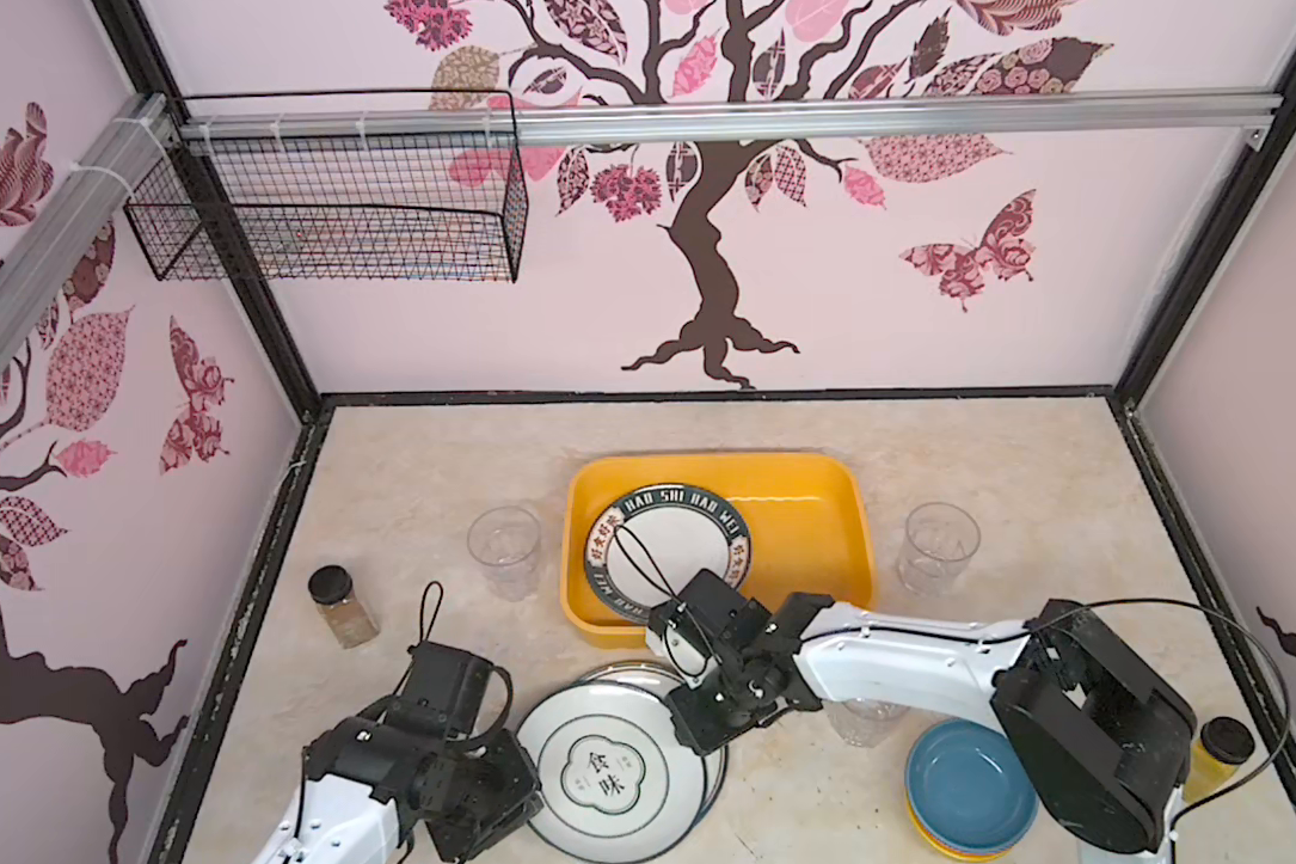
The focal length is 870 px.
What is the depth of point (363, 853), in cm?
54.0
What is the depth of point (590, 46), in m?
0.901
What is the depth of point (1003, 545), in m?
1.078
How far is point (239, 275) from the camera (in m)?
1.068
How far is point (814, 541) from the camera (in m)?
1.062
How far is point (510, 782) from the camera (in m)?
0.737
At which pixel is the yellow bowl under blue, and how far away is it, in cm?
(964, 857), 79.7 cm
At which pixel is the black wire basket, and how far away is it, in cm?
(406, 208), 80.9 cm
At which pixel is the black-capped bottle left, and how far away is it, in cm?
(348, 620), 94.5 cm
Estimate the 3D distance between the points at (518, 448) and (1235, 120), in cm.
93.4
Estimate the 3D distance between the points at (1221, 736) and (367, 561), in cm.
94.8
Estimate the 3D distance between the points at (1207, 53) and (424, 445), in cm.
104.2
